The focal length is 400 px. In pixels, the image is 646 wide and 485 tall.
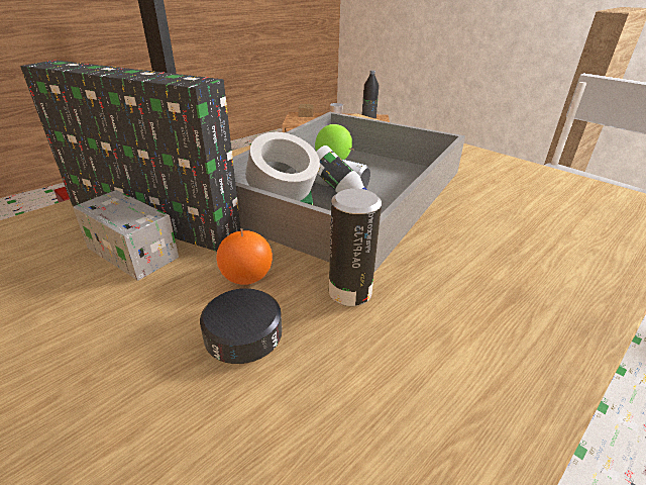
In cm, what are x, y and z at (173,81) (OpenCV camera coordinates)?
(-17.9, -19.2, 47.4)

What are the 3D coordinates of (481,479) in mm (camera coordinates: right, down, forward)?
(125, 187, 321)

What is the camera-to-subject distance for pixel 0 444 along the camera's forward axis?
1.092 ft

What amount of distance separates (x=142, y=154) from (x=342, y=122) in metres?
0.477

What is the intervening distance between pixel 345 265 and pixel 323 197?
28.6cm

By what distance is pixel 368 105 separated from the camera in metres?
2.379

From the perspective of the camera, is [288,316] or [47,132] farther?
[47,132]

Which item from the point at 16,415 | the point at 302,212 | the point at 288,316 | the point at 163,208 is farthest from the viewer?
the point at 163,208

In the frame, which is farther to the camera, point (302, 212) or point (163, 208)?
point (163, 208)

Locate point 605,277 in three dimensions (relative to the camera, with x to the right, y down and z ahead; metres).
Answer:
(0.370, 0.046, 0.540)

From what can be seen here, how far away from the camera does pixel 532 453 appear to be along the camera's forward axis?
0.340 m

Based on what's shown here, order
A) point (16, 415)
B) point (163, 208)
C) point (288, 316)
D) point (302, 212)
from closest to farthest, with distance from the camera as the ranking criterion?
point (16, 415) → point (288, 316) → point (302, 212) → point (163, 208)

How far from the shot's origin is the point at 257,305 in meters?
0.430

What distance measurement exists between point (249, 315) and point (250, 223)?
21.8cm

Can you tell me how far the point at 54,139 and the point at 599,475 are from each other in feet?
5.124

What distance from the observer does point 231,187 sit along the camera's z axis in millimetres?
556

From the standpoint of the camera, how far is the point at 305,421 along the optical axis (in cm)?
35.8

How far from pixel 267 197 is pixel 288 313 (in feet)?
0.575

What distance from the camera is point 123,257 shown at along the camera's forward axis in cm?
50.7

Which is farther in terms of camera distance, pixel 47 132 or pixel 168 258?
pixel 47 132

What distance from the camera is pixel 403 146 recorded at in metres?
0.840

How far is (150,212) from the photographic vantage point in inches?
20.66

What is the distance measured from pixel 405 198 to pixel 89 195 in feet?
1.624
